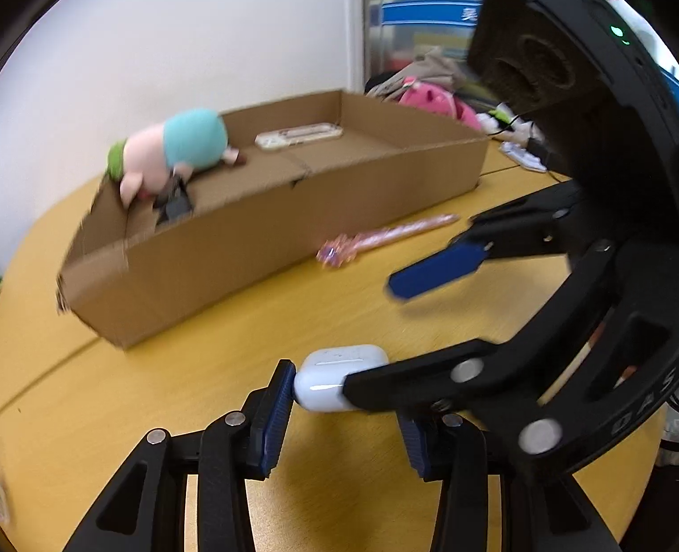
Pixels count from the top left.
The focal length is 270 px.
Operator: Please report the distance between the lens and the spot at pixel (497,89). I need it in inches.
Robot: It's roughly 3.3 in from the lens.
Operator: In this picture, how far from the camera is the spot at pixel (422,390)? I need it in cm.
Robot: Estimated at 6.8 cm.
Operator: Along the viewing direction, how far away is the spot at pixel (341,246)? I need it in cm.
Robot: Approximately 21.8 cm.
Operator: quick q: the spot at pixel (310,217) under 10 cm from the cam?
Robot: no
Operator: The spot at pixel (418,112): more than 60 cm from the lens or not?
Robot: no
